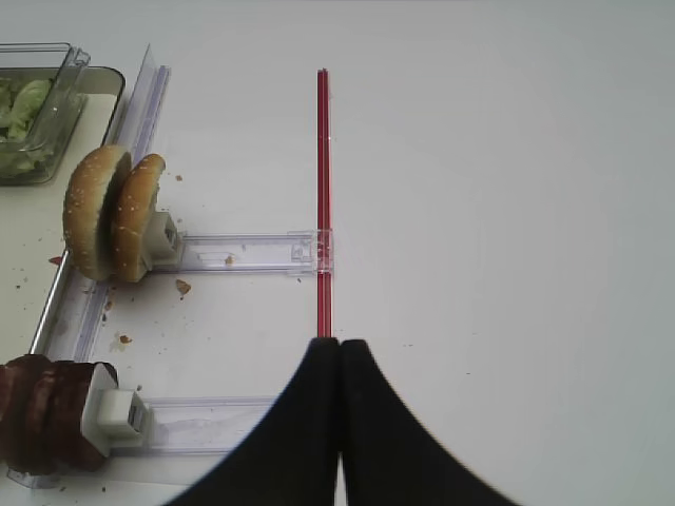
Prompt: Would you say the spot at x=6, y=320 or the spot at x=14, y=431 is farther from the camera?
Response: The spot at x=6, y=320

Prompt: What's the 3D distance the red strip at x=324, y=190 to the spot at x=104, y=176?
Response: Approximately 157 mm

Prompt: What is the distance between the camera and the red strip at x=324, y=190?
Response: Approximately 391 mm

